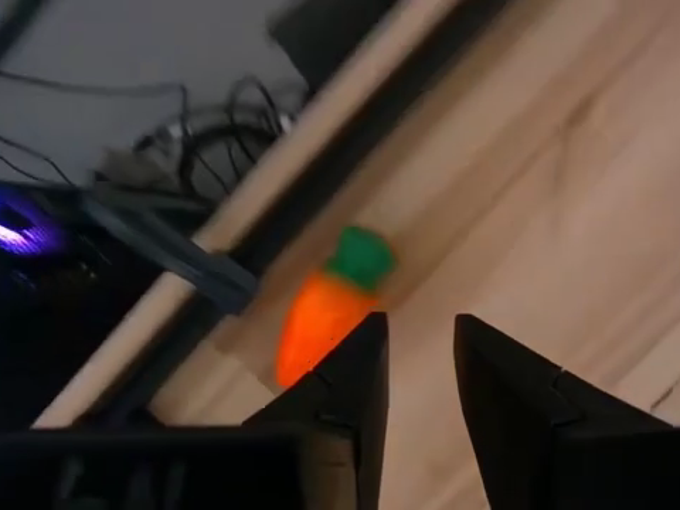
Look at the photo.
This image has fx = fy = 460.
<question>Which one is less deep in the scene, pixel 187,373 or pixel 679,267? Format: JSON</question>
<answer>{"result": "pixel 679,267"}</answer>
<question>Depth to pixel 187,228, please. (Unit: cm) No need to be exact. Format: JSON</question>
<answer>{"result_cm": 26}</answer>
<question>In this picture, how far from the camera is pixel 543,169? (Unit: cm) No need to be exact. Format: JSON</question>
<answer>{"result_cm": 23}</answer>
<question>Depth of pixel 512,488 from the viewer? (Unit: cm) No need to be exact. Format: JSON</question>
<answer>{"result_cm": 7}</answer>
